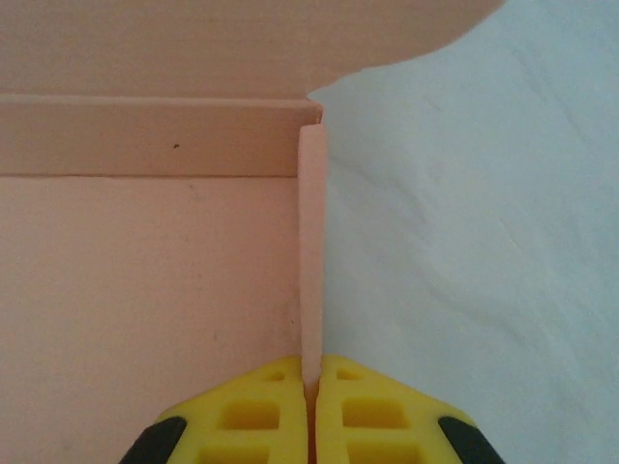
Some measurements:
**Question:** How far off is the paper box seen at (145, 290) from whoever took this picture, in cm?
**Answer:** Around 13.1 centimeters

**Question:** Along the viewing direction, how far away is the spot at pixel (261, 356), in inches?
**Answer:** Around 4.9 inches

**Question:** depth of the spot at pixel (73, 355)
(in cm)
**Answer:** Around 12.9 centimeters

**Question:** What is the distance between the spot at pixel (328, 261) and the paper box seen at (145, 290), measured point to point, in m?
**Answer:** Around 0.064 meters

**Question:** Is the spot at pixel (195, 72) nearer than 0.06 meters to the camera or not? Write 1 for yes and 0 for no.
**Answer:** 0

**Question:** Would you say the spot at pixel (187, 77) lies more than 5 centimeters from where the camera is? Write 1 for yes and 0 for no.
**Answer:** 1

